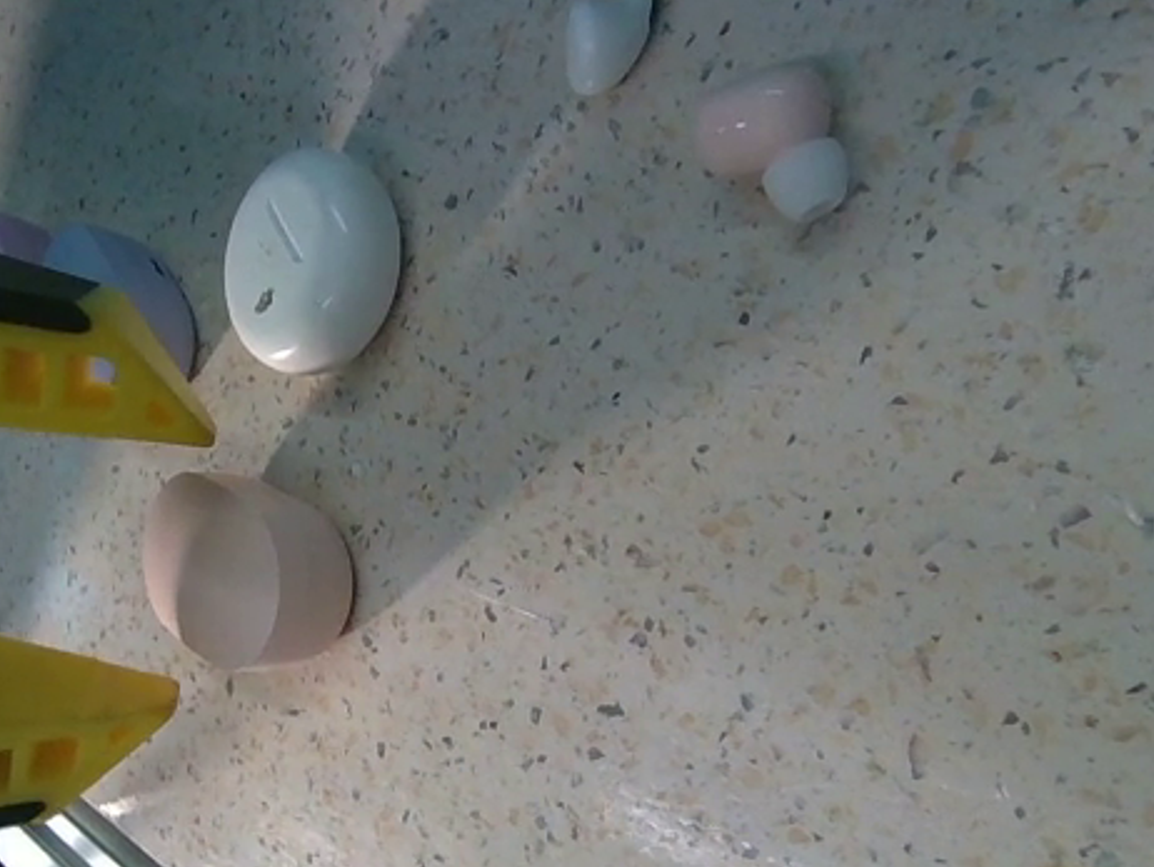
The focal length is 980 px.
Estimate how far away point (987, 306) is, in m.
0.136
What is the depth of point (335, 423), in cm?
23.2
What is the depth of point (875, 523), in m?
0.146
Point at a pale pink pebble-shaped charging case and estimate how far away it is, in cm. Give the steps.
Pixel: (246, 565)
Opposite edges: (248, 478), (248, 665)
Apparent size = 665 - 478 = 187 px
Physical size ≈ 4.2 cm
Distance = focal length * physical size / apparent size = 980 * 4.2 / 187 = 22.0 cm
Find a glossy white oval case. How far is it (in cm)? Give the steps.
Pixel: (313, 241)
Opposite edges: (312, 148), (312, 371)
Apparent size = 371 - 148 = 223 px
Physical size ≈ 4.8 cm
Distance = focal length * physical size / apparent size = 980 * 4.8 / 223 = 21.1 cm
